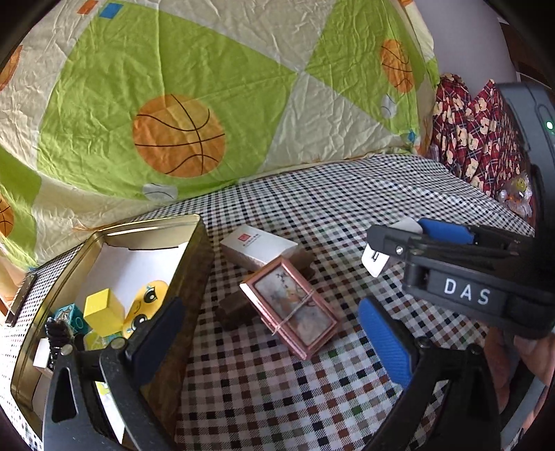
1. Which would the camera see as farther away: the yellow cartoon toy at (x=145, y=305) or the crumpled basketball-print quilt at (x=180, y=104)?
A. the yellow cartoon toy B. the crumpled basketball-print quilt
B. the crumpled basketball-print quilt
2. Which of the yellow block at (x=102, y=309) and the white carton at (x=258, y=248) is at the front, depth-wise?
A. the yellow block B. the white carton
A. the yellow block
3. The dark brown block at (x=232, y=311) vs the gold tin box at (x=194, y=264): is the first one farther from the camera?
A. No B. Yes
A. No
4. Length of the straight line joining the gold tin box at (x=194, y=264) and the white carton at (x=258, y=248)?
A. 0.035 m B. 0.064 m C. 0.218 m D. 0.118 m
B. 0.064 m
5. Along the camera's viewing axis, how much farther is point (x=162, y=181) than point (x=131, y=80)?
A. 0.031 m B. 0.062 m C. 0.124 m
C. 0.124 m
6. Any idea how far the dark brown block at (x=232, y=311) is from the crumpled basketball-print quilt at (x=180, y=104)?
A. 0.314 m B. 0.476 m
A. 0.314 m
